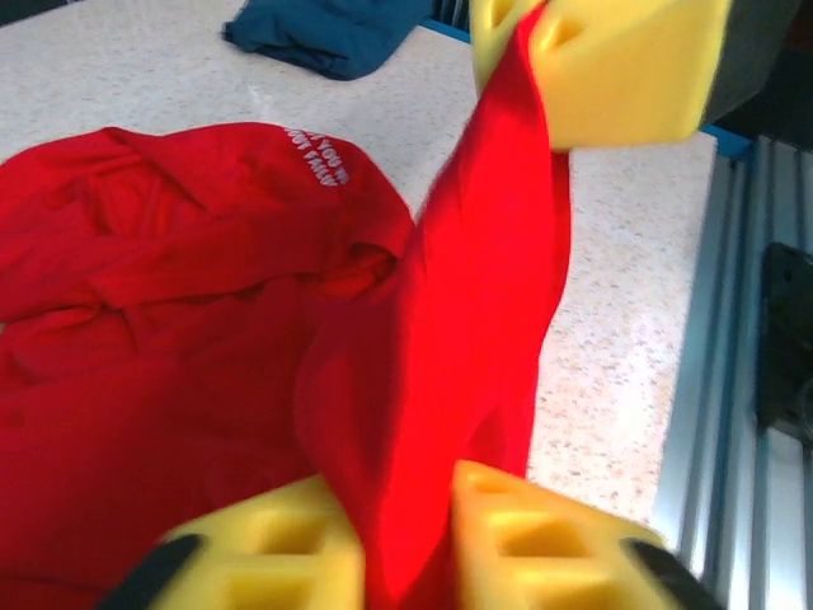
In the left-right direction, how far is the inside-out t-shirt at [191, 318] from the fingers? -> Left: 12.6 centimeters.
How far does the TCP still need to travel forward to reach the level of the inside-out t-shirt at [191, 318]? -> About 17.5 centimeters.
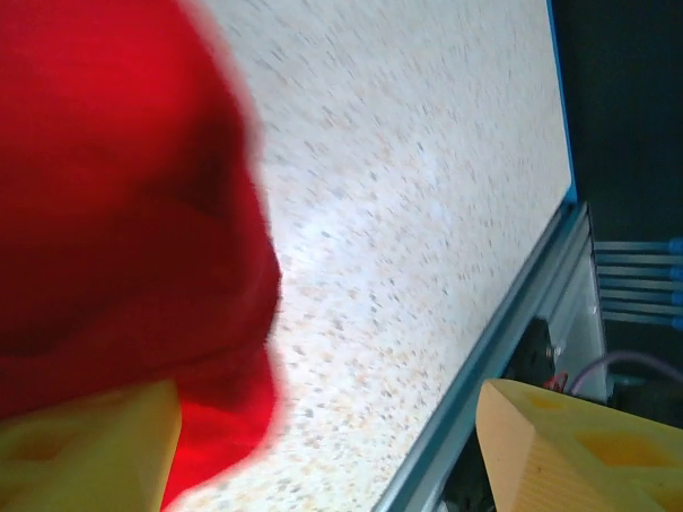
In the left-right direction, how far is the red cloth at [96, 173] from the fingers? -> Left: 6.5 centimeters.
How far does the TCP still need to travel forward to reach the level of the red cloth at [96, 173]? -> About 4.9 centimeters.
